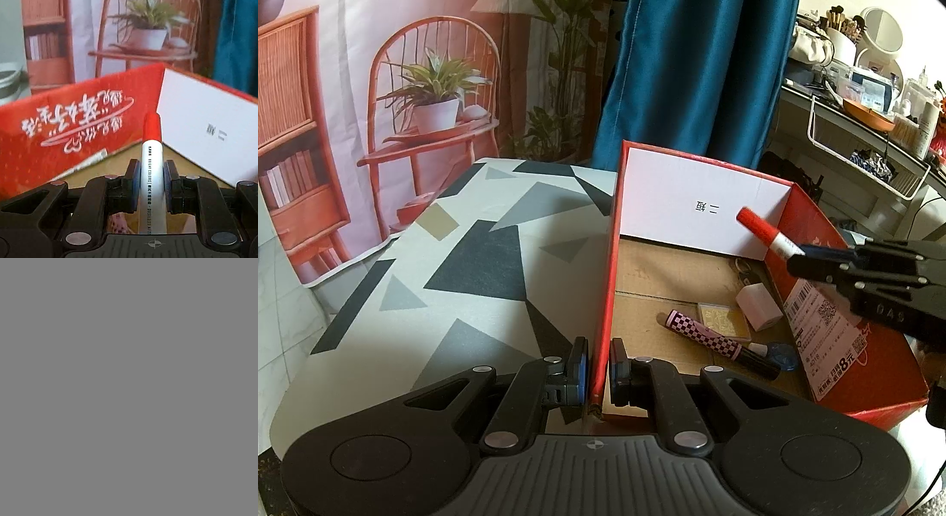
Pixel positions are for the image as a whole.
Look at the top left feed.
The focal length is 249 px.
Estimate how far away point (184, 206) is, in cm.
9.4
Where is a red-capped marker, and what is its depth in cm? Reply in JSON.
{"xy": [152, 160], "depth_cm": 12.6}
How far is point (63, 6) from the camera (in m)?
0.90
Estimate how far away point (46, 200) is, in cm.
7.3
